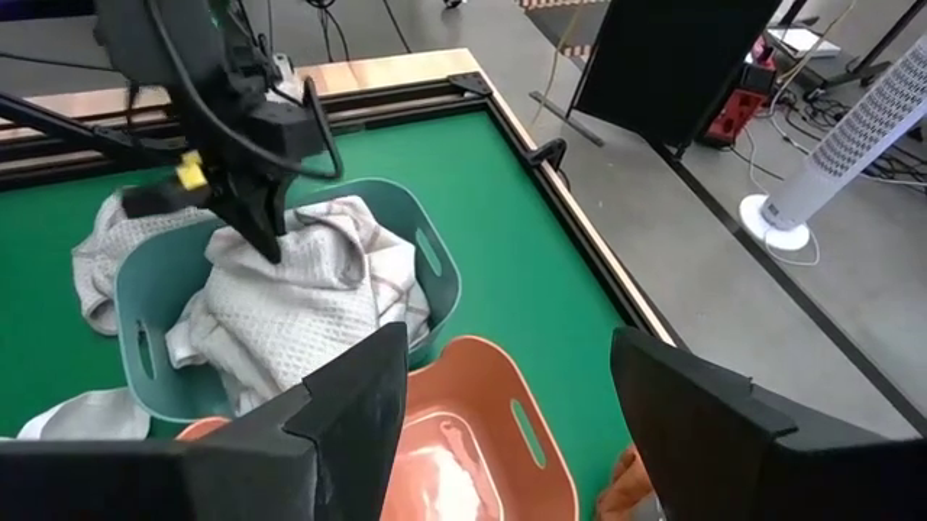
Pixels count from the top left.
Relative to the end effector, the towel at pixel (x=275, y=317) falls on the left.
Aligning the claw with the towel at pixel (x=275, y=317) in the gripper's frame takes 18.4cm to the left and 13.5cm down.
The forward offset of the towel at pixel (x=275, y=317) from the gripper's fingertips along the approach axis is 27.7cm.
